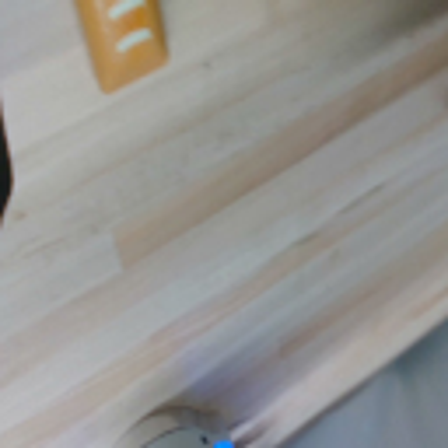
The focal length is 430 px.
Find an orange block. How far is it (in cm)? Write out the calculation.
Pixel: (124, 36)
Endpoints: (92, 46), (163, 26)
Apparent size = sqrt((163 - 92)**2 + (46 - 26)**2) = 74 px
True size ~ 4.3 cm
Depth = focal length * true size / apparent size = 430 * 4.3 / 74 = 25.0 cm
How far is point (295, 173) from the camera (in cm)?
41.2
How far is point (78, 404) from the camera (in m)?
0.405
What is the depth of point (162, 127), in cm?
32.1
